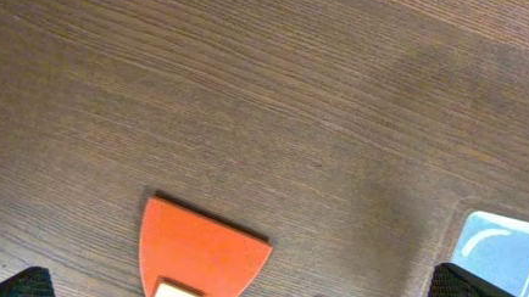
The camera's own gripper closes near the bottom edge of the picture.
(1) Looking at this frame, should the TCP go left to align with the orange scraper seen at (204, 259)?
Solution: Yes
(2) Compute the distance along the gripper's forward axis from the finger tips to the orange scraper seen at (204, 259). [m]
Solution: 0.15
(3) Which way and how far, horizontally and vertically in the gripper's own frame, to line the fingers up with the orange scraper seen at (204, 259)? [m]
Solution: 0.03 left, 0.13 down
